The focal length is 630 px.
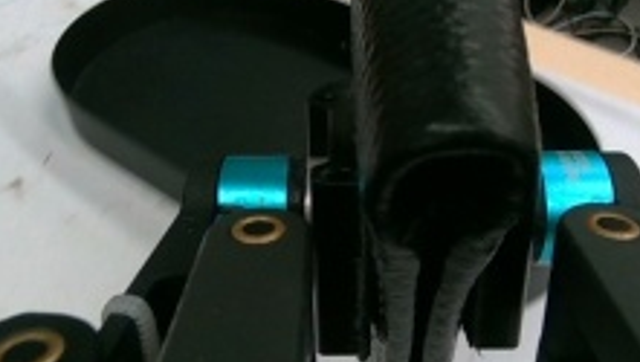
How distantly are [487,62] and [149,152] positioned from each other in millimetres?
233

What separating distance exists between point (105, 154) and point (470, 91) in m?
0.278

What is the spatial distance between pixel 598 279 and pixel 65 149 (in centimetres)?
30.7

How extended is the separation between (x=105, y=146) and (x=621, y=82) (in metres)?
0.292

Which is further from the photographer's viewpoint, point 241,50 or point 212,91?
point 241,50

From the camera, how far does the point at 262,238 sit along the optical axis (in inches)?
2.94

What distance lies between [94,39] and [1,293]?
16.7 centimetres

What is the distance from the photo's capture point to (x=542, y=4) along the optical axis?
157.8cm

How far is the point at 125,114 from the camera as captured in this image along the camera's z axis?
34.3 cm

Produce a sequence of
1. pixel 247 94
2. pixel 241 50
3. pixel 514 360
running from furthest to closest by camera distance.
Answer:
pixel 241 50 → pixel 247 94 → pixel 514 360

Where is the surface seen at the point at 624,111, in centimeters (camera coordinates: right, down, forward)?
(16.5, -3.8, 33.2)

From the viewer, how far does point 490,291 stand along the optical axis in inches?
3.54

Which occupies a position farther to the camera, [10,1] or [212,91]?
[10,1]

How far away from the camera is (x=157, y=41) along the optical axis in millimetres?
392

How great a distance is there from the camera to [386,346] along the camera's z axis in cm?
8.9

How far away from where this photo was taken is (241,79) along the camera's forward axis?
363 millimetres

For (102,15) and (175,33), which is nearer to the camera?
(102,15)

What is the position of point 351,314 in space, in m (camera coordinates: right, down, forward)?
(0.005, 0.019, 0.093)

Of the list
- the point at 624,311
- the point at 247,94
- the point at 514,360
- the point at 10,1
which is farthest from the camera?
the point at 10,1

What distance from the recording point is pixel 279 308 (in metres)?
0.063

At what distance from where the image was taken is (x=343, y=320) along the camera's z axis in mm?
93

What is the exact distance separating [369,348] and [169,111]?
271mm

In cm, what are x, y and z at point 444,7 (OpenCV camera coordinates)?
(1.4, -2.0, 7.1)
